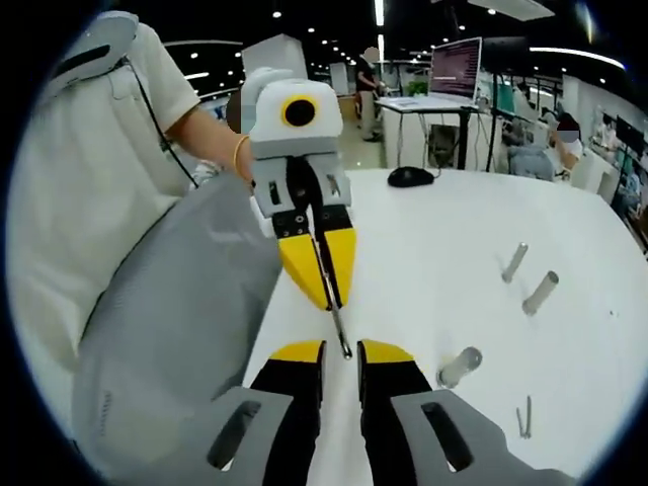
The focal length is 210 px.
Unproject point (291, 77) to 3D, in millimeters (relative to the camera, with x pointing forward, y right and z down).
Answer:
(147, -40, -153)

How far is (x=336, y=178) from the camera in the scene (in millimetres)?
164

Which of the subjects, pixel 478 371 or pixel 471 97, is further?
pixel 471 97

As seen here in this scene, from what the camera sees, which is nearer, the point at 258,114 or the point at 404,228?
the point at 258,114

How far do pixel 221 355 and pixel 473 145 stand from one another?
227.5 cm

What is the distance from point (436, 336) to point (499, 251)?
0.615ft

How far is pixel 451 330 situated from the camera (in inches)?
7.93

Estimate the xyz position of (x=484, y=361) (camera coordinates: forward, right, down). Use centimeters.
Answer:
(16.2, 15.9, 12.3)

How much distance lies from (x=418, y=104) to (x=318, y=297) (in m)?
0.608

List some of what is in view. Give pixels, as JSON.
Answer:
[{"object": "cotter pin", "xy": [342, 334]}]

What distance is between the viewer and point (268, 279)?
12.35 inches

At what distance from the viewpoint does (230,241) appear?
272 millimetres

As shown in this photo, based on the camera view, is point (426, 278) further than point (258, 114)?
Yes

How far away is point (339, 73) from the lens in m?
3.929

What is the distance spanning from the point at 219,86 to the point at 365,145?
363.6 cm

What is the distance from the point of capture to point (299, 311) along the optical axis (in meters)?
0.255

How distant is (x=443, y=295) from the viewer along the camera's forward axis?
9.36 inches

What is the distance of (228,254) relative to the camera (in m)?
0.265
